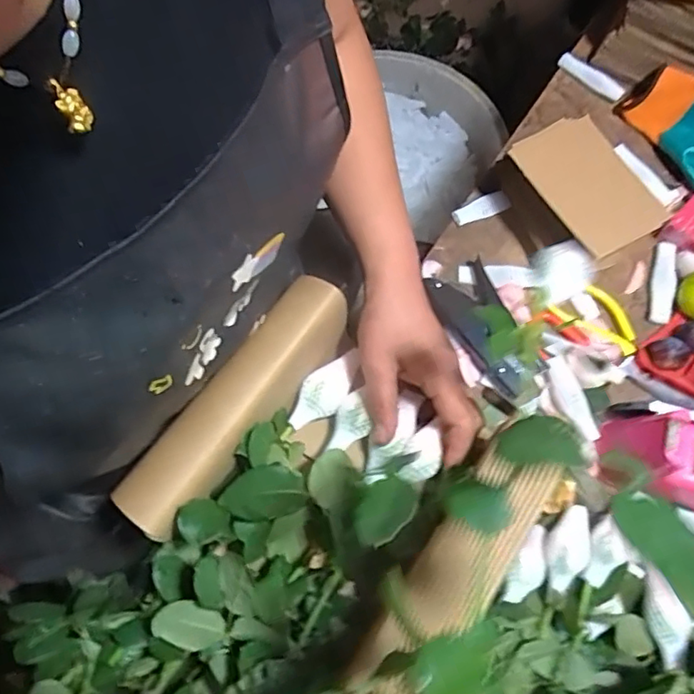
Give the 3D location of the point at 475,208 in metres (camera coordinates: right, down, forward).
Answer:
(0.149, -0.160, 0.654)

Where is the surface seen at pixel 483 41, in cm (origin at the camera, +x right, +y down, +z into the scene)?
(46.0, -103.4, 190.5)

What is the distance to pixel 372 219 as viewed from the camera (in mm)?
445

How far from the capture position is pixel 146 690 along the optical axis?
39.3 centimetres

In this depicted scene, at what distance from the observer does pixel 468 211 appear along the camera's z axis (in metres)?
0.65

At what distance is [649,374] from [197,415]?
45.2 centimetres

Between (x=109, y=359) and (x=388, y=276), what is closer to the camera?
(x=109, y=359)

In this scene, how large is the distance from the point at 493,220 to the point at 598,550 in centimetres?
36.5

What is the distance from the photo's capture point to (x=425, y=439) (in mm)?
449

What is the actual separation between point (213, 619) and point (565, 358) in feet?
1.34

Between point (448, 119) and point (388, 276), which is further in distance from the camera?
point (448, 119)

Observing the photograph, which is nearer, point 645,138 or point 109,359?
point 109,359

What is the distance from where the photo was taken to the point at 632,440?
491mm

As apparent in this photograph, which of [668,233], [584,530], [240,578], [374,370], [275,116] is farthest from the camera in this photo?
[668,233]

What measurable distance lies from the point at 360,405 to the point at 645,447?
0.812 ft

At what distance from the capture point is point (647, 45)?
665 millimetres

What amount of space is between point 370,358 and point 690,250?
0.41 meters

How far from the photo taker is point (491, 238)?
639 millimetres

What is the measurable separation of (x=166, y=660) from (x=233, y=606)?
0.07 m

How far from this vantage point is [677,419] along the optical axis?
18.59 inches

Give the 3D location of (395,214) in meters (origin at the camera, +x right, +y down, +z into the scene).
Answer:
(0.039, -0.106, 0.452)

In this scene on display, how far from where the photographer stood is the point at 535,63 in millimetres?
1850

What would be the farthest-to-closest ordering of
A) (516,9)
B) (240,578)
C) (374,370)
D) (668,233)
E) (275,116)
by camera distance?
(516,9), (668,233), (374,370), (240,578), (275,116)
